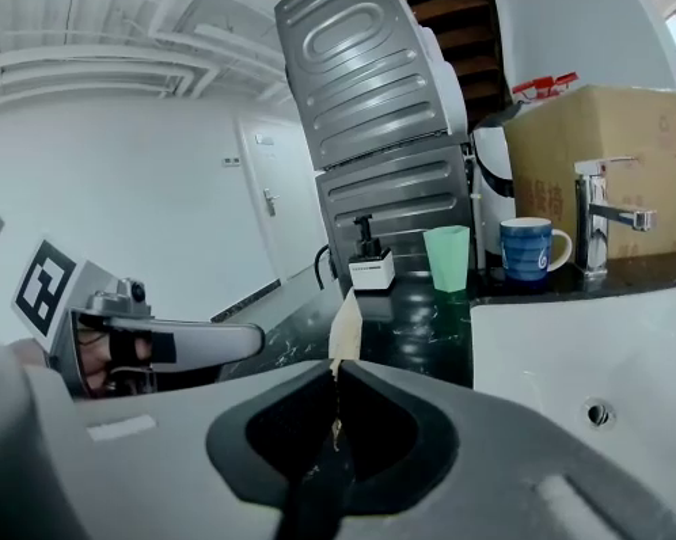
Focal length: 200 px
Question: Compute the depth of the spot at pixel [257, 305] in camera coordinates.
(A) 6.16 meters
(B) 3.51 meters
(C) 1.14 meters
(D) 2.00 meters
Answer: D

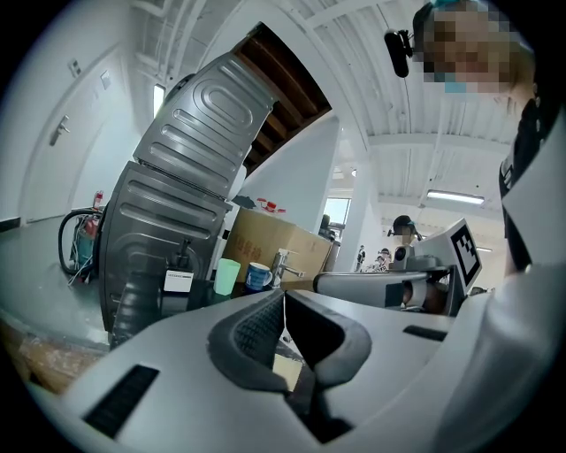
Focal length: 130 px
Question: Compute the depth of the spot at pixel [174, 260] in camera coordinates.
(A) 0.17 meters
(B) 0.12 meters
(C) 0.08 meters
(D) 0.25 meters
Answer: D

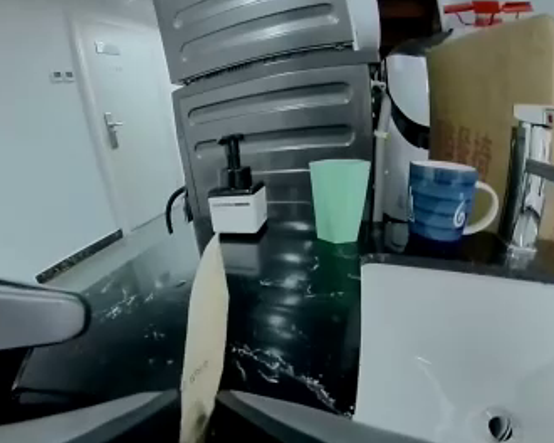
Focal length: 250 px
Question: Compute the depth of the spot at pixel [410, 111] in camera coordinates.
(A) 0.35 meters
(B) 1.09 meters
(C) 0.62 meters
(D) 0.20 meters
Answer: B

